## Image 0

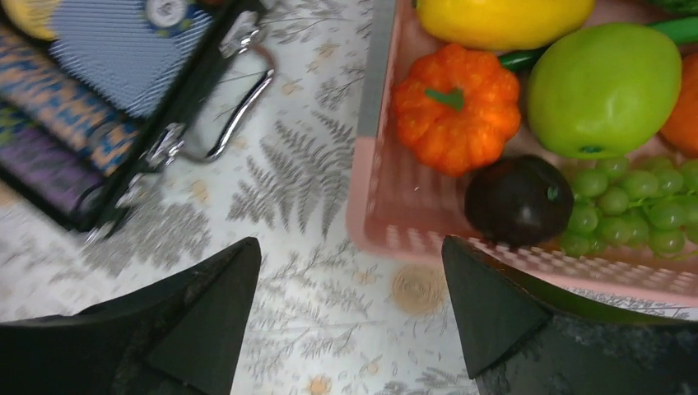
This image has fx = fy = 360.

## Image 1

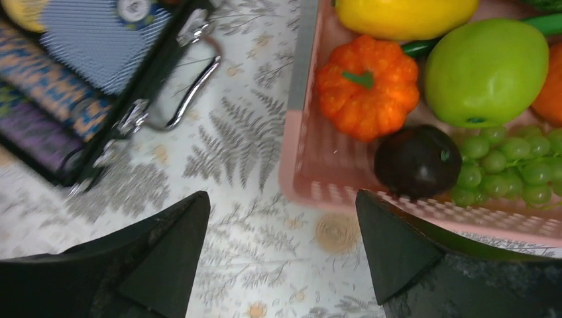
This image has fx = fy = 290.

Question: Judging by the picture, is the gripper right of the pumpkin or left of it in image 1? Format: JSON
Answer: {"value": "left"}

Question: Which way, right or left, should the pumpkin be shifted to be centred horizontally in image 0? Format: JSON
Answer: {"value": "left"}

